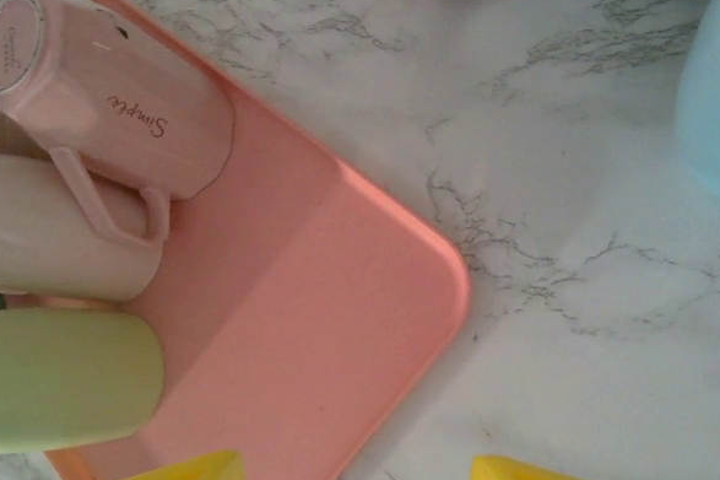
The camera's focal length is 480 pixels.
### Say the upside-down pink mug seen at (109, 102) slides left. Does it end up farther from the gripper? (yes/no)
Yes.

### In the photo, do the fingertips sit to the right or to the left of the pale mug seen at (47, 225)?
Right.

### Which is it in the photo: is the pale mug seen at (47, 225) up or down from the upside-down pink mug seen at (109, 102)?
Down.

